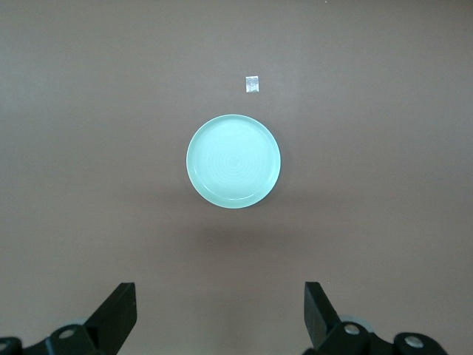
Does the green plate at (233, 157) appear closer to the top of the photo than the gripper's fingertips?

yes

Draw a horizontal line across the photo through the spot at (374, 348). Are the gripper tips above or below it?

above

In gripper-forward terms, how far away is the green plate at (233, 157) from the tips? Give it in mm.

411

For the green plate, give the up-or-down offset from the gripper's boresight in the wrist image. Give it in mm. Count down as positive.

-73

